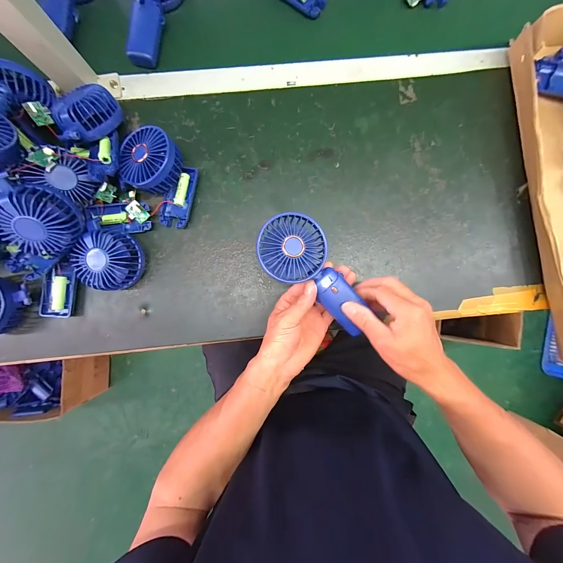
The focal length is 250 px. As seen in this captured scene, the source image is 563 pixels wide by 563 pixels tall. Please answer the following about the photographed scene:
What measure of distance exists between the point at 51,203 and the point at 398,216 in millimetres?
484

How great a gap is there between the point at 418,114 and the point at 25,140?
601 mm

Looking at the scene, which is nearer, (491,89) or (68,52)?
(68,52)

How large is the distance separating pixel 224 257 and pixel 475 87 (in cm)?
50.1

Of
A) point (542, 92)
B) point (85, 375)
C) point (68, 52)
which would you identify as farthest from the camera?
point (85, 375)

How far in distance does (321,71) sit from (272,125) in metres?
0.125

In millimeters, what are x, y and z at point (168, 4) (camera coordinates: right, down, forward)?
(-189, -462, 424)

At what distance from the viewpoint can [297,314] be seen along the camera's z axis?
31.7 centimetres

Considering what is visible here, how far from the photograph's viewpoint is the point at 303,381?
1.511 feet

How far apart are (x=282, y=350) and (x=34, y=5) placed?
19.97 inches

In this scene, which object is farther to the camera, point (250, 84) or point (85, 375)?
point (85, 375)

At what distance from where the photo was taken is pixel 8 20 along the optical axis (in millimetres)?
286

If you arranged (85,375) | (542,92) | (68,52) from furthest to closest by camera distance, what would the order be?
(85,375)
(542,92)
(68,52)

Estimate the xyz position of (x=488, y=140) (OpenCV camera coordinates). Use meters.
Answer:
(0.338, -0.229, 0.414)

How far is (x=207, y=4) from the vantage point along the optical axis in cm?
49.8

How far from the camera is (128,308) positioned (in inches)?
15.09

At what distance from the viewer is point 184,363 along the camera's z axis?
1.085 m

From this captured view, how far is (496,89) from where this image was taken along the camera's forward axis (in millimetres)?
422

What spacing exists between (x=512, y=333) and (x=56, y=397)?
5.171 ft

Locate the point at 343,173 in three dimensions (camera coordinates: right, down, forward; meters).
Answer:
(0.100, -0.174, 0.409)

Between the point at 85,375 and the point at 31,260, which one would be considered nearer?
the point at 31,260

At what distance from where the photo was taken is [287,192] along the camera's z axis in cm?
40.4

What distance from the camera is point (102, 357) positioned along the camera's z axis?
3.356ft
